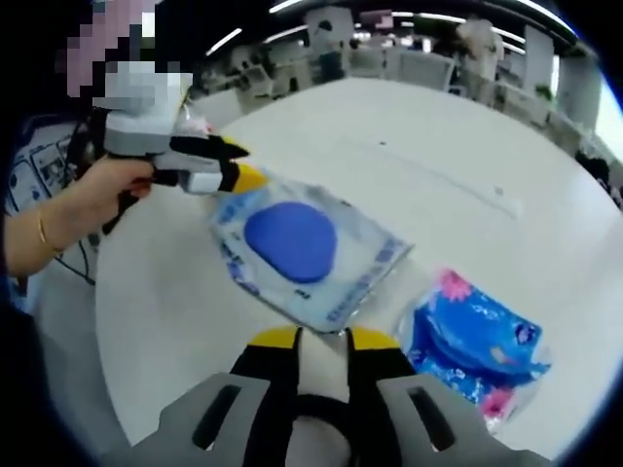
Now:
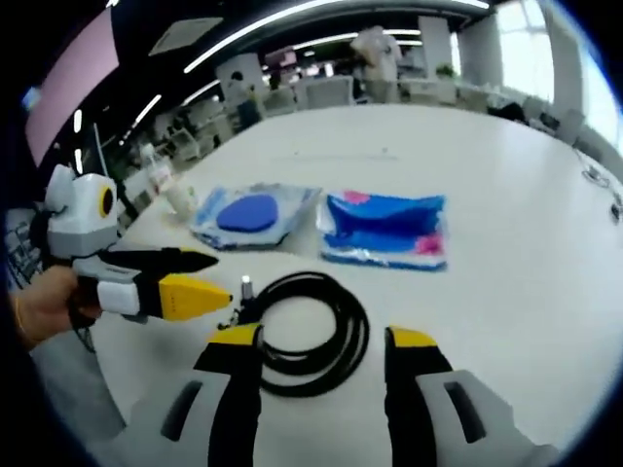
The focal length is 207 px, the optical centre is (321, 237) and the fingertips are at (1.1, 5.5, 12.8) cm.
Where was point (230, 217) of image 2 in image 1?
[265, 231]
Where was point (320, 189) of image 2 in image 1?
[410, 247]
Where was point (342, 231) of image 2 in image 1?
[417, 347]
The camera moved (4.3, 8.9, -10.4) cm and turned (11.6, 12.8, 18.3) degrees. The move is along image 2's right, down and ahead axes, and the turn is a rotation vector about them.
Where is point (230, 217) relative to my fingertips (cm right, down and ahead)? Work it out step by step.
Match in image 1: (265, 231)
Lens distortion: small
Without the rotation = (265, 231) rotated by (-11.6, -12.8, -18.3) degrees = (218, 302)
Parallax in y = 302 - 217 = 85 px
Pixels from centre = 302 - 237 = 65 px
Depth = (focal length * move down - pixels from centre * move ahead) / parallax = (207 * 8.9 - 65 * (-10.4)) / 85 = (1842.3 - (-676)) / 85 = 2518.3 / 85 = 29.6 cm
Right of the camera ~ -14.1 cm
Down from the camera ~ -3.1 cm
From the fingertips = (right, down, depth) - fingertips = (-14.1, -3.1, 29.6) - (1.1, 5.5, 12.8) = (-15.2, -8.6, 16.8) cm
Between the fingers? no
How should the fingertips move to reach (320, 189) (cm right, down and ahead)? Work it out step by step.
Match in image 1: (410, 247)
Lens distortion: small
Without the rotation = (410, 247) rotated by (-11.6, -12.8, -18.3) degrees = (366, 267)
Parallax in y = 267 - 189 = 78 px
Pixels from centre = 267 - 237 = 30 px
Depth = (focal length * move down - pixels from centre * move ahead) / parallax = (207 * 8.9 - 30 * (-10.4)) / 78 = (1842.3 - (-312)) / 78 = 2154.3 / 78 = 27.6 cm
Right of the camera = (x - centre x) * depth / focal length = (320 - 321) * 27.6 / 207 = -0.1 cm
Down from the camera = (y - centre y) * depth / focal length = (189 - 237) * 27.6 / 207 = -6.4 cm
From the fingertips = (right, down, depth) - fingertips = (-0.1, -6.4, 27.6) - (1.1, 5.5, 12.8) = (-1.2, -11.9, 14.8) cm
Between the fingers? no
